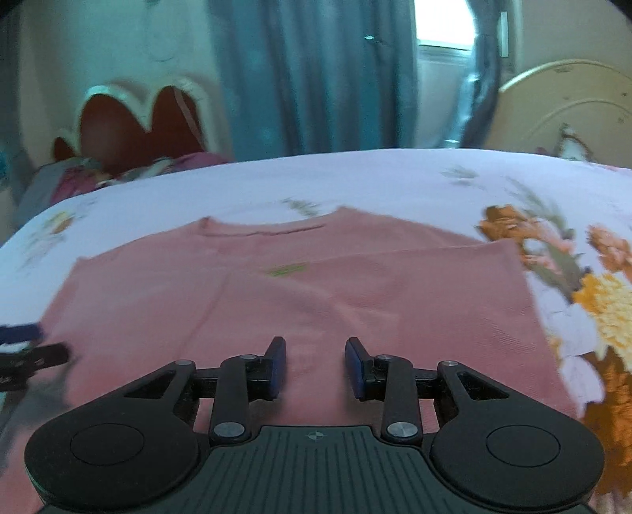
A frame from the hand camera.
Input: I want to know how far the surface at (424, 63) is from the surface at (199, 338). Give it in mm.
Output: 1280 millimetres or so.
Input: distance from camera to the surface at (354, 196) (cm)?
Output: Approximately 34.6 centimetres.
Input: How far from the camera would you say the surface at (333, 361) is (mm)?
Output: 186 millimetres, roughly.
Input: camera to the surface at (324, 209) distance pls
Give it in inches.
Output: The surface at (324, 209) sits about 13.1 inches away.
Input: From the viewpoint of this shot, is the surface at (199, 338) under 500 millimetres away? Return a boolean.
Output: true
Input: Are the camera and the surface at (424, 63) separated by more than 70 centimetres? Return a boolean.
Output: true
